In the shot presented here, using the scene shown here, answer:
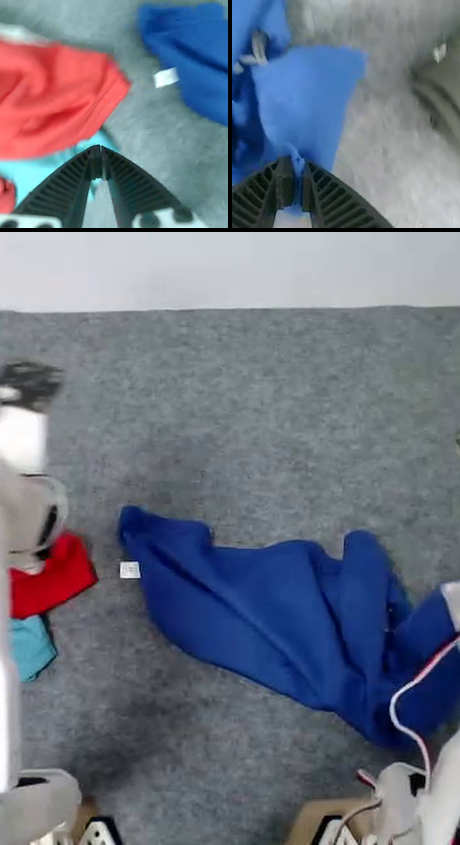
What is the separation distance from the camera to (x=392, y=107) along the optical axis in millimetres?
259

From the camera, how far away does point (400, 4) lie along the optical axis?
24.3 cm

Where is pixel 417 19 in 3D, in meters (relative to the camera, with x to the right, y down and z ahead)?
(0.052, -0.070, 0.247)

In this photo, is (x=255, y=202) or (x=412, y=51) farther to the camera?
(x=412, y=51)

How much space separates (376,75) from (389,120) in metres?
0.038

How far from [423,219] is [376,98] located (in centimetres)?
11.6

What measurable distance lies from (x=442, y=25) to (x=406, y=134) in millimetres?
87

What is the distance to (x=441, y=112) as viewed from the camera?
0.234m

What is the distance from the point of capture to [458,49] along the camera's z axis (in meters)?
0.230

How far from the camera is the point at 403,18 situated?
0.245 m

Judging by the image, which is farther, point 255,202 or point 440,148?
point 440,148

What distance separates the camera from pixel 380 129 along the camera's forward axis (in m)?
0.261

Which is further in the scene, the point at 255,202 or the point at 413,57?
the point at 413,57

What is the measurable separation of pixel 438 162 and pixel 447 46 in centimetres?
9.9

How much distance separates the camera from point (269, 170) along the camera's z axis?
4.80 inches

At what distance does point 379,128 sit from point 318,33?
8.7 cm

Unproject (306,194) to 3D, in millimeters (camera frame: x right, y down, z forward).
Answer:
(-15, 30, 121)

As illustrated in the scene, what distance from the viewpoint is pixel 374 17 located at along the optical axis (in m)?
0.241

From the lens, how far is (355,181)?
26.6 cm

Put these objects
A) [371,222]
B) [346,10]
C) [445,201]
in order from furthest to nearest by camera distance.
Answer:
[445,201]
[346,10]
[371,222]

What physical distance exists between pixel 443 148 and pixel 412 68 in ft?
0.238

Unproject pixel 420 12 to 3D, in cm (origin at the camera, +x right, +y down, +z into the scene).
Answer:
(5.4, -7.4, 24.7)

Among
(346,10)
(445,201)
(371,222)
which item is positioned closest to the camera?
(371,222)
